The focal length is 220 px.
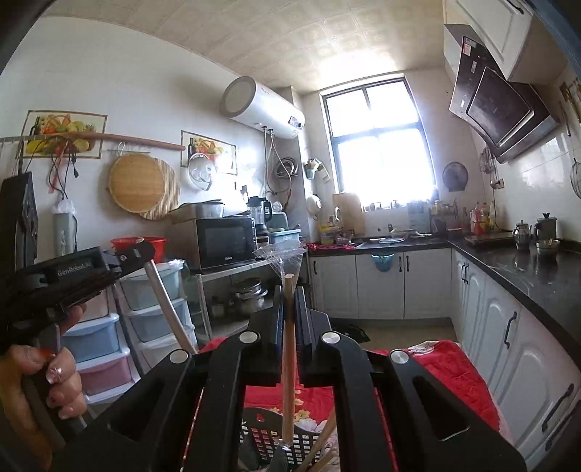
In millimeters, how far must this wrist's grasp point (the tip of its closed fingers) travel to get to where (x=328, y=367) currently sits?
64

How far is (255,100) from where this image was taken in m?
1.52

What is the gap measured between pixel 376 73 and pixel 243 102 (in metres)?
1.75

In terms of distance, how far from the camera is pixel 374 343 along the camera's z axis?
154.0 centimetres

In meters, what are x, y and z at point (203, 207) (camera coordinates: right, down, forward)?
(-0.451, -0.170, 1.115)

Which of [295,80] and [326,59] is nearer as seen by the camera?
[326,59]

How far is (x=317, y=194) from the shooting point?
98.94 inches

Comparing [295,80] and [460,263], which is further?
[295,80]

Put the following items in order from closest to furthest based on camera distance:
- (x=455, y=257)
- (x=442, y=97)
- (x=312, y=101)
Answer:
(x=455, y=257)
(x=442, y=97)
(x=312, y=101)

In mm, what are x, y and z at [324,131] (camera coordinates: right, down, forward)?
(436, -1309, 2462)

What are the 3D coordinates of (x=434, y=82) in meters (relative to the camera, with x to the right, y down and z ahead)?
(1.688, -1.802, 1.667)

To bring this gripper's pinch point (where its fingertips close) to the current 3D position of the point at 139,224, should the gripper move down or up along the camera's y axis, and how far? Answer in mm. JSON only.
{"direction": "up", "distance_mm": 122}

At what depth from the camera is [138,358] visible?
0.75 metres

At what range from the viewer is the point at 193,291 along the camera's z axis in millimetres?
1128

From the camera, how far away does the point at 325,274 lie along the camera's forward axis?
77.75 inches

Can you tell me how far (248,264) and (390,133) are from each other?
2106mm

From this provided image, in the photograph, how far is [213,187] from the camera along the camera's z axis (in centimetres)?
161.8

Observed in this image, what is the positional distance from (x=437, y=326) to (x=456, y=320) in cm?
33.6

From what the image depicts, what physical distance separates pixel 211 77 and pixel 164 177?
116.3 cm

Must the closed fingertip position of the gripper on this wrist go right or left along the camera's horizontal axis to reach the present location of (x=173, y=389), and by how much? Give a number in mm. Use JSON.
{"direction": "left", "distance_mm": 36}

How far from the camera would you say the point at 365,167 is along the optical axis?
7.685 ft

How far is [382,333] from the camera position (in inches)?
65.11

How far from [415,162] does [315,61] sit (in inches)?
60.23

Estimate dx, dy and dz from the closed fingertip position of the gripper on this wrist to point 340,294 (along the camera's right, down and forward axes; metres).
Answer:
(0.464, 0.457, 1.793)

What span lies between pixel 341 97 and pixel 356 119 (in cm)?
39.9

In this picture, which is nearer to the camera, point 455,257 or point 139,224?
point 139,224

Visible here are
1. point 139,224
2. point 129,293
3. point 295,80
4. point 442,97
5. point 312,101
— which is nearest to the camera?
point 129,293
